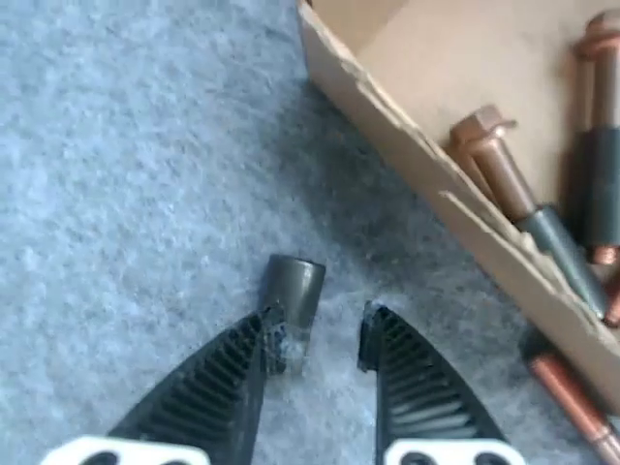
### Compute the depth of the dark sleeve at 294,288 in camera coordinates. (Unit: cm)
Roughly 12.7 centimeters from the viewpoint.

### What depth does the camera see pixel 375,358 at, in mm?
It's 106 millimeters away.

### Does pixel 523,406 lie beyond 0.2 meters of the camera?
no

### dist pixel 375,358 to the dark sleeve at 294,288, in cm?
Around 3.3 centimeters.

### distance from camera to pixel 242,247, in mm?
Roughly 144 millimeters.

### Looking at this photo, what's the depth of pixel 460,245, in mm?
143 millimeters, roughly.

